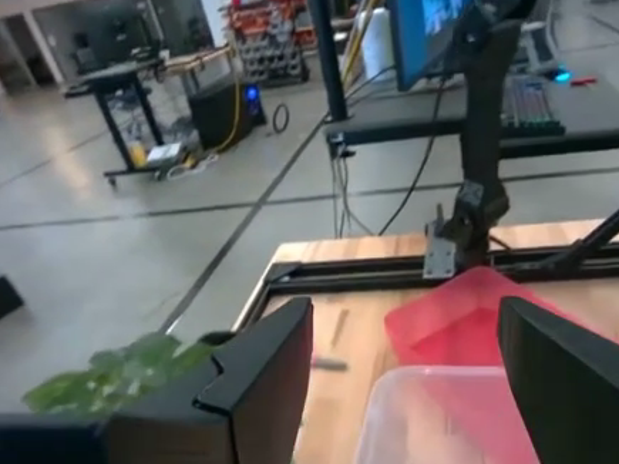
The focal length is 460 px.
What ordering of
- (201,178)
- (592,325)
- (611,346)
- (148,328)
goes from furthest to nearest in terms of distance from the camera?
(201,178) → (148,328) → (592,325) → (611,346)

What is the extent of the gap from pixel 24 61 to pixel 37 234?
12.707ft

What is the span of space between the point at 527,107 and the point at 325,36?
548mm

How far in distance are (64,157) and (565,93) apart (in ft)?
18.864

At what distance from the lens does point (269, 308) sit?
32.74 inches

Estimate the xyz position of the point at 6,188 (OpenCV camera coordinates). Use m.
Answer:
(-3.221, -0.464, 5.338)

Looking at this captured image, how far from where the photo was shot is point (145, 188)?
14.363 feet

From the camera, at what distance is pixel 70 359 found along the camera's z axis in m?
2.384

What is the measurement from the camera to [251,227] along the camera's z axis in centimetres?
319.3

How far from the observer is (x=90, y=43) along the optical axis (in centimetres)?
400.9

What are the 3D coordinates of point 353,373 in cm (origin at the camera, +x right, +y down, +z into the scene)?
(6.3, 19.9, 64.2)

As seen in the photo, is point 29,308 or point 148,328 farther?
point 29,308

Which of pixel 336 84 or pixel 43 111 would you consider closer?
pixel 336 84

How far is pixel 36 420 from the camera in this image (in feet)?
0.123

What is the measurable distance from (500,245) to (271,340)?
0.792 m

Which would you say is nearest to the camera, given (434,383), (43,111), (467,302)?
(434,383)

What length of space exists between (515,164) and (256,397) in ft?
11.037

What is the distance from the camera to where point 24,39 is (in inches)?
256.24

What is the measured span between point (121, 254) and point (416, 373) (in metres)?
3.167

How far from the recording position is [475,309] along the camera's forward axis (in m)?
0.681

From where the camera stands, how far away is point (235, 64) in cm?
562.7

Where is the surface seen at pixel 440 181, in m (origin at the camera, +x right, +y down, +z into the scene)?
(0.902, -0.346, 3.081)

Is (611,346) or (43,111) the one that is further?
(43,111)
